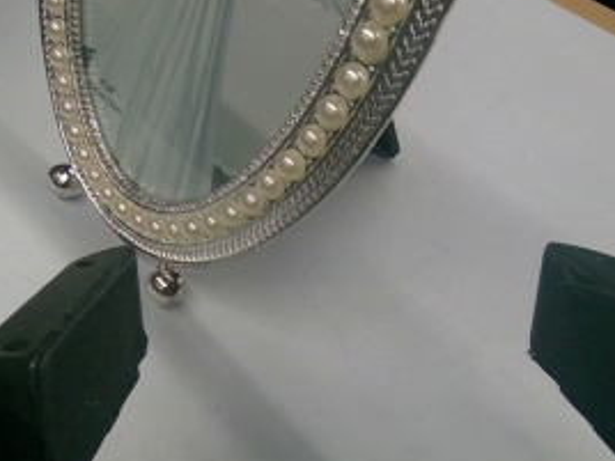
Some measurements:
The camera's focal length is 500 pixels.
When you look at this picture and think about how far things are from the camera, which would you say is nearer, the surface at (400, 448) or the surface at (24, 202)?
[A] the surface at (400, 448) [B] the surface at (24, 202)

A

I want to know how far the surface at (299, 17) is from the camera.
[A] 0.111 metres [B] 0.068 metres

A

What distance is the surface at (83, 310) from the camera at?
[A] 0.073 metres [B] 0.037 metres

A

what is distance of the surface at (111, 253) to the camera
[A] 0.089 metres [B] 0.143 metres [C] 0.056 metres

A

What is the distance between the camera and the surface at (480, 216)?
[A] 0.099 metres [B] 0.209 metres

B

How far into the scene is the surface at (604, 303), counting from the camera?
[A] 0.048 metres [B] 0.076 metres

B

